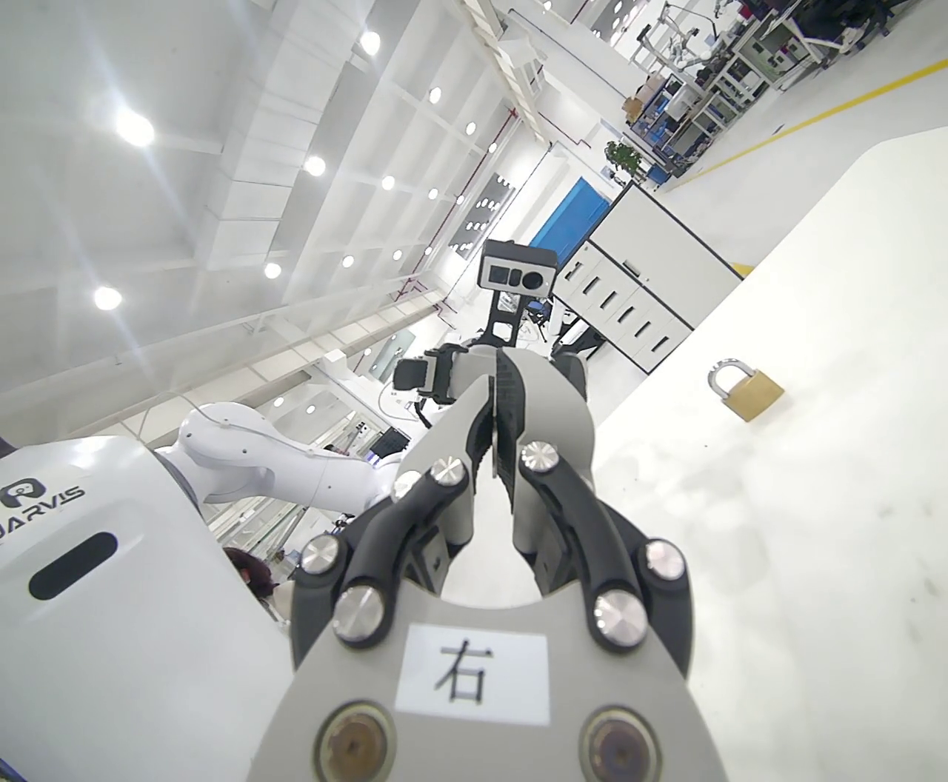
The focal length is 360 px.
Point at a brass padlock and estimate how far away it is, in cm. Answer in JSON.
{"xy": [755, 392], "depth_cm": 32.8}
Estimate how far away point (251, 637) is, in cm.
34.2
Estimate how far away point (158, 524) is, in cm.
34.5
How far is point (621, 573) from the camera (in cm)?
6.5
